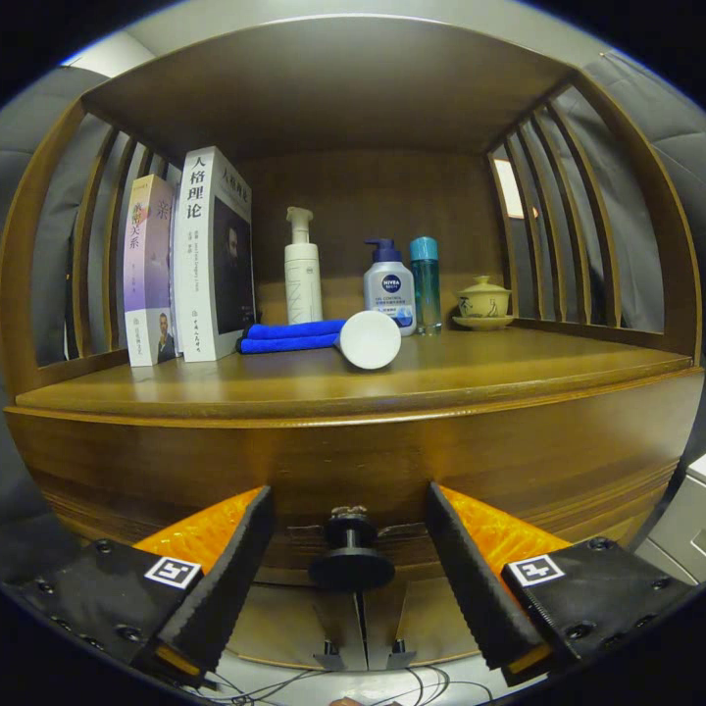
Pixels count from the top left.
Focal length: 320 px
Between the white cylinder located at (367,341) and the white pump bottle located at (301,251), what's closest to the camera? Comparing the white cylinder located at (367,341) and the white pump bottle located at (301,251), the smaller distance from the camera belongs to the white cylinder.
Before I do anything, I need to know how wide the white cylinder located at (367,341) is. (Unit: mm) A grasp on the white cylinder located at (367,341) requires a jaw opening of about 36 millimetres.
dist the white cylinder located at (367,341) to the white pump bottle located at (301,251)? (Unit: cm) The direct distance between the white cylinder located at (367,341) and the white pump bottle located at (301,251) works out to 23.5 centimetres.
